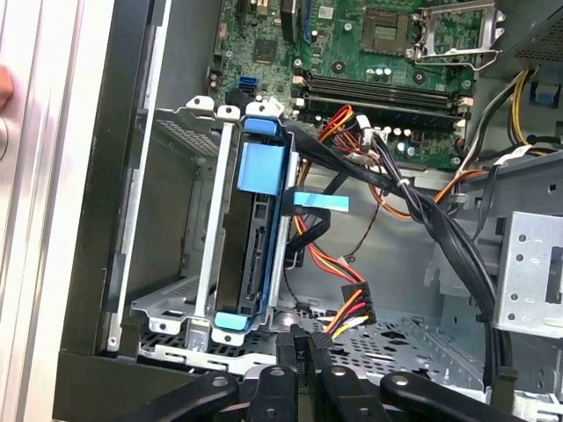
the green motherboard at (387, 35) observed depth: 32.6 cm
lens-to-point (159, 222) distance: 26.6 cm
point (250, 394) z-depth: 10.7 cm
point (239, 29) ↔ the green motherboard at (387, 35) distance: 13.9 cm
point (361, 83) depth from viewpoint: 31.9 cm
true distance point (276, 84) to point (250, 394): 28.6 cm
